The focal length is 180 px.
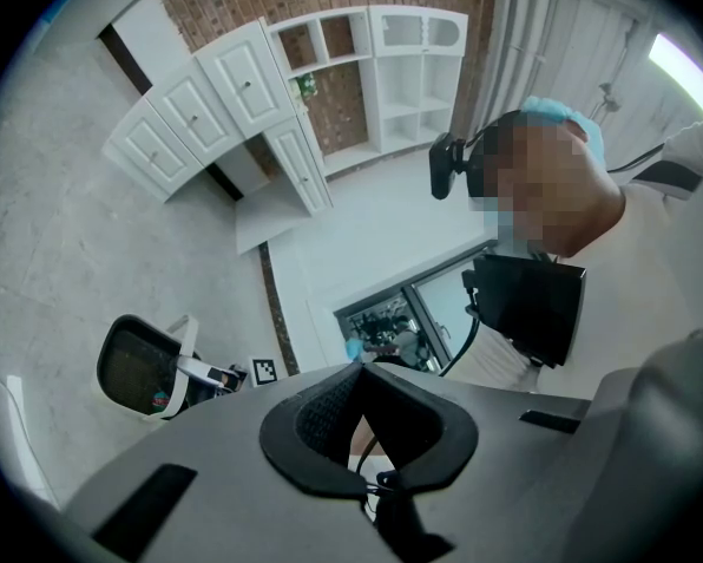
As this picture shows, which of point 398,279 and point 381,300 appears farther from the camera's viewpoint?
point 381,300

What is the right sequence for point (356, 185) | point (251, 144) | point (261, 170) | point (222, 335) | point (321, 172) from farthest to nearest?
point (356, 185) > point (261, 170) > point (251, 144) > point (321, 172) > point (222, 335)

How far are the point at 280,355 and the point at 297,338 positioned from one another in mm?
169

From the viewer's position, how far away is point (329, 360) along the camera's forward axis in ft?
3.490

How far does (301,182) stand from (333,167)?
528 millimetres

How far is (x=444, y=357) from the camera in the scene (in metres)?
1.199

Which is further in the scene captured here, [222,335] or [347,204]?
[347,204]

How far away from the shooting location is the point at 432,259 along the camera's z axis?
1190 millimetres

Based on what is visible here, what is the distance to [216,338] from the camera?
672 millimetres

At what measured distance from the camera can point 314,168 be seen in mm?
779

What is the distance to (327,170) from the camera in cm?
118.7

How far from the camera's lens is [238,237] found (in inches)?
44.86

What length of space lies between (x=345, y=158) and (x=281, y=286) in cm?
109.9

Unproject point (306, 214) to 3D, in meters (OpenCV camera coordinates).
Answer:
(-0.291, -0.428, 1.072)

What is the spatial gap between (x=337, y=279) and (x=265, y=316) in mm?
566

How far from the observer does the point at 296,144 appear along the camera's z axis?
0.637m

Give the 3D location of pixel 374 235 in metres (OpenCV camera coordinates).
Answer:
(0.174, -0.349, 1.309)

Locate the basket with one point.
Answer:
(136,372)
